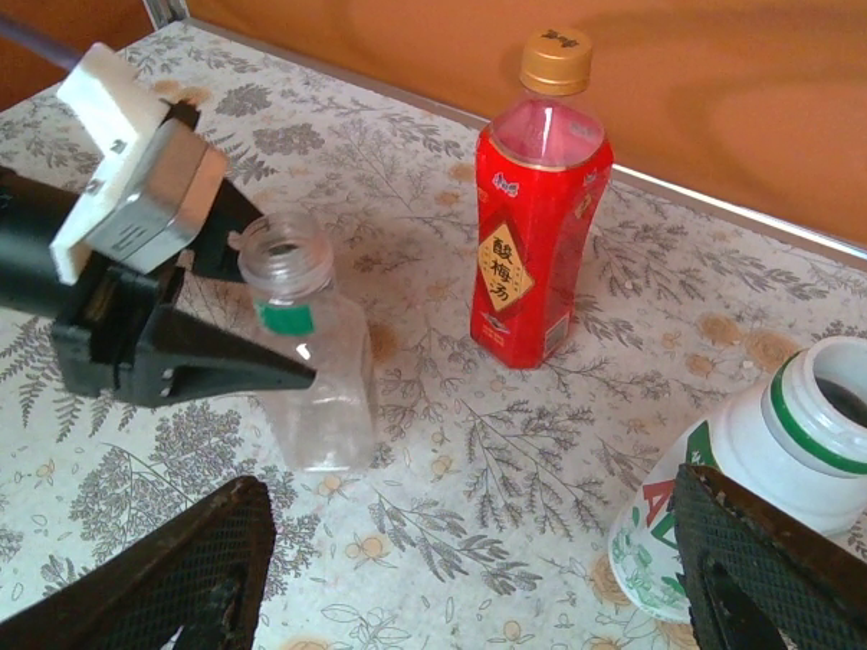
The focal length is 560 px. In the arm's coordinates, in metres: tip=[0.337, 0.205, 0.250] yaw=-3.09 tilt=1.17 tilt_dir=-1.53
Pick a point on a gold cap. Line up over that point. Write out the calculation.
Gold cap: pixel (555, 61)
Spot straight below the gripper: below the image
Gap right in the image ≈ 0.039 m
Gap up in the image ≈ 0.192 m
Image right, in the arm's axes = (cos(yaw), sin(yaw)) = (cos(-3.09), sin(-3.09)) = (-0.999, -0.052)
Image up, in the arm's axes = (-sin(yaw), cos(yaw)) = (0.052, -0.999)
Move = gap right * image right + gap up * image up = 0.039 * (-0.999, -0.052) + 0.192 * (0.052, -0.999) = (-0.029, -0.194) m
Goal = tip + move = (0.337, 0.205) + (-0.029, -0.194) = (0.308, 0.011) m
Length of the move = sqrt((-0.029)^2 + (-0.194)^2) = 0.196 m
Lined up before moving (within 0.02 m)? 0.196 >= 0.02, so no
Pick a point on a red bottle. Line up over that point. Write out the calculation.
Red bottle: pixel (532, 240)
Spot straight below the gripper: below the image
Gap right in the image ≈ 0.036 m
Gap up in the image ≈ 0.176 m
Image right, in the arm's axes = (cos(yaw), sin(yaw)) = (cos(-3.09), sin(-3.09)) = (-0.999, -0.052)
Image up, in the arm's axes = (-sin(yaw), cos(yaw)) = (0.052, -0.999)
Move = gap right * image right + gap up * image up = 0.036 * (-0.999, -0.052) + 0.176 * (0.052, -0.999) = (-0.027, -0.178) m
Goal = tip + move = (0.337, 0.205) + (-0.027, -0.178) = (0.310, 0.027) m
Length of the move = sqrt((-0.027)^2 + (-0.178)^2) = 0.180 m
Lined up before moving (within 0.02 m)? 0.180 >= 0.02, so no
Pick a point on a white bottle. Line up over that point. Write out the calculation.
White bottle: pixel (769, 463)
Spot straight below the gripper: below the image
Gap right in the image ≈ 0.097 m
Gap up in the image ≈ 0.038 m
Image right, in the arm's axes = (cos(yaw), sin(yaw)) = (cos(-3.09), sin(-3.09)) = (-0.999, -0.052)
Image up, in the arm's axes = (-sin(yaw), cos(yaw)) = (0.052, -0.999)
Move = gap right * image right + gap up * image up = 0.097 * (-0.999, -0.052) + 0.038 * (0.052, -0.999) = (-0.095, -0.043) m
Goal = tip + move = (0.337, 0.205) + (-0.095, -0.043) = (0.242, 0.162) m
Length of the move = sqrt((-0.095)^2 + (-0.043)^2) = 0.104 m
Lined up before moving (within 0.02 m)? 0.104 >= 0.02, so no
